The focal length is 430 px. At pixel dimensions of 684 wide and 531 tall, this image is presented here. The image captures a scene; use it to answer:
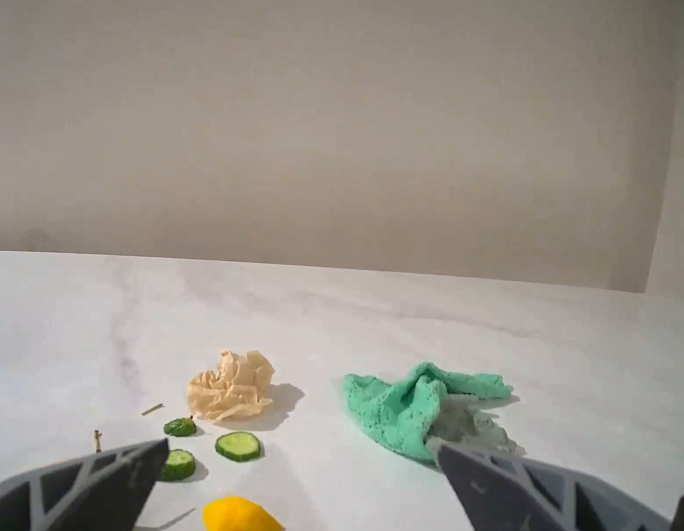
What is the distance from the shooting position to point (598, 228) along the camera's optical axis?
1.115 m

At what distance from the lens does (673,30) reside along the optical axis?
102.2cm

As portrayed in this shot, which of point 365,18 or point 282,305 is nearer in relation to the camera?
point 282,305

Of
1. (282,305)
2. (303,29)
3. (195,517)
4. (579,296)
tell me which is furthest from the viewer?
(303,29)

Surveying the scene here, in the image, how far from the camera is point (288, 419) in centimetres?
29.8

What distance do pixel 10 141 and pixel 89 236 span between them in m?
0.335

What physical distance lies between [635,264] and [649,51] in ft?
1.835

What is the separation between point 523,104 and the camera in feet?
3.461

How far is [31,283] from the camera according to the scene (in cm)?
64.0

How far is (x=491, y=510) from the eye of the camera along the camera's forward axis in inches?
3.24

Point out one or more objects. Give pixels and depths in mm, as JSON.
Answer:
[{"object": "cloth", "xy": [416, 411], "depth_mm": 293}]

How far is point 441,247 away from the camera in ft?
3.646

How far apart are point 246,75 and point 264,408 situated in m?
0.920

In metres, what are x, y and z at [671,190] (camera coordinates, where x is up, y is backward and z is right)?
(0.213, -1.083, 0.872)

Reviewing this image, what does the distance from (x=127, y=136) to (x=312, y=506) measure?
3.532 feet

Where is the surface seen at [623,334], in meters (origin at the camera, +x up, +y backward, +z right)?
(-0.089, -0.580, 0.399)

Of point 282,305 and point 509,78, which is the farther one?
point 509,78

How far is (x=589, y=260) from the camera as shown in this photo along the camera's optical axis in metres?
1.129
